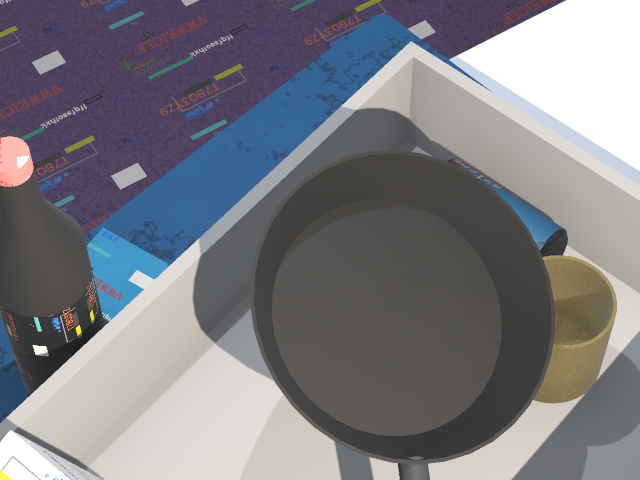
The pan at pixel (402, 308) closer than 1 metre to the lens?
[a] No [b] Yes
a

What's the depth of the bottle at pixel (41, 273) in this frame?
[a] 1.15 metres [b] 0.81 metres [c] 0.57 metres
a

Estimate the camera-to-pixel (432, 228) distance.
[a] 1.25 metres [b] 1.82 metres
a

